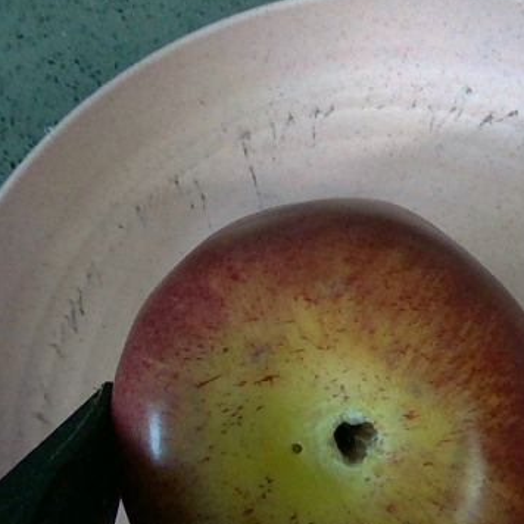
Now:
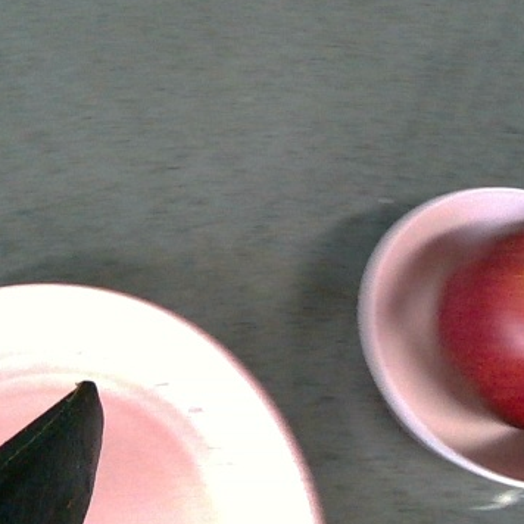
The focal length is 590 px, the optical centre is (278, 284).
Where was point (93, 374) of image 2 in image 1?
[512, 152]
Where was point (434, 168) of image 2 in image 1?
out of view
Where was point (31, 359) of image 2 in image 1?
[422, 111]
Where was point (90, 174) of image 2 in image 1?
out of view
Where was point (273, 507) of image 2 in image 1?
out of view
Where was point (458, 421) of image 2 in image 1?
out of view
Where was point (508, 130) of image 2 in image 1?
out of view
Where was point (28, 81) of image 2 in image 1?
out of view
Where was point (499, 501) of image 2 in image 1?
out of view
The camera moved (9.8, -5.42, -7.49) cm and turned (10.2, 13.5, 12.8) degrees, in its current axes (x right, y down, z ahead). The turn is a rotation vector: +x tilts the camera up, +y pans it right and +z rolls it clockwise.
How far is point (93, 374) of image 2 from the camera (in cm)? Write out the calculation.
Same point in image 1: (512, 152)
Lens distortion: small
Corrected for the turn = (512, 152) rotated by (-10.2, -13.5, -12.8) degrees = (339, 234)
Parallax in x = 339 - 93 = 246 px
Pixels from centre = 339 - 278 = 61 px
Depth = (focal length · move right - pixels from centre · move ahead) / parallax = (590 · 9.8 - 61 · (-7.49)) / 246 = (5782 - (-456.89)) / 246 = 6238.89 / 246 = 25.4 cm
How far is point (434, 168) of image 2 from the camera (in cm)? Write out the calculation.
Same point in image 1: out of view, so can't triangulate
Depth by eye ≈ 31.1 cm
